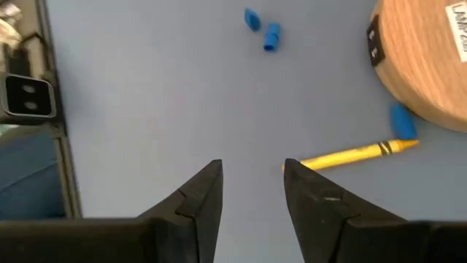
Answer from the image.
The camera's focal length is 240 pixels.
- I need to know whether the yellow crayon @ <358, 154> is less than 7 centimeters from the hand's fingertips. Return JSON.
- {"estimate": false}
